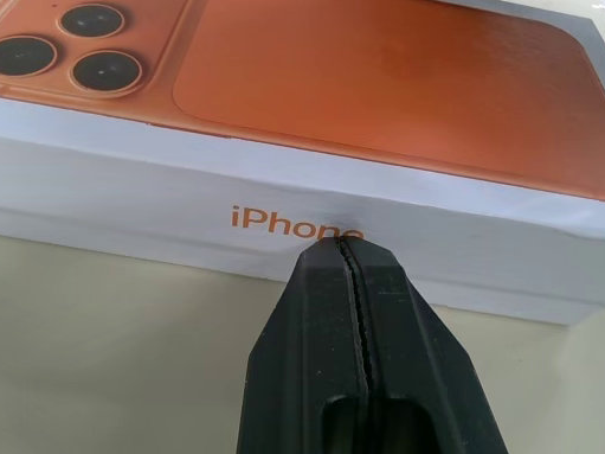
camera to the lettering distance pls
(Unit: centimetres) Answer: 9.9 centimeters
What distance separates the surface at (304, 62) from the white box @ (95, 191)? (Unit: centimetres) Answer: 5.6 centimeters
